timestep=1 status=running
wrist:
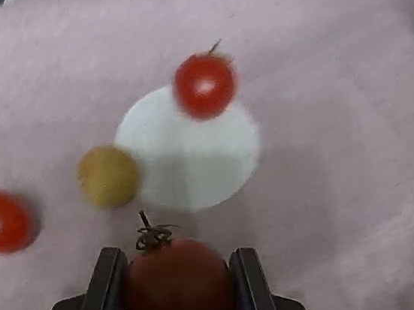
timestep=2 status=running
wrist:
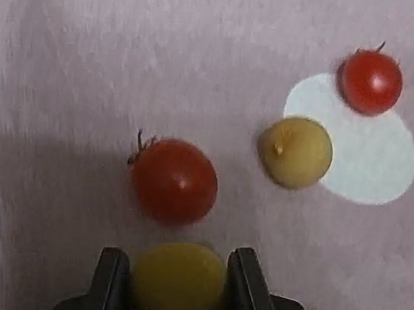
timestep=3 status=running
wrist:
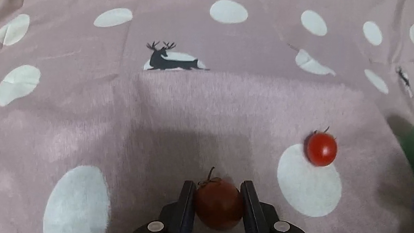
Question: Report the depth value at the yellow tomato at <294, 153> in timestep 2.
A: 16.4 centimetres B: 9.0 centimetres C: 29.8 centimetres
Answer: A

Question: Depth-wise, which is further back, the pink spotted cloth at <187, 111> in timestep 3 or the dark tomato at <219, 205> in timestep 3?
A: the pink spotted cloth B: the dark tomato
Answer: A

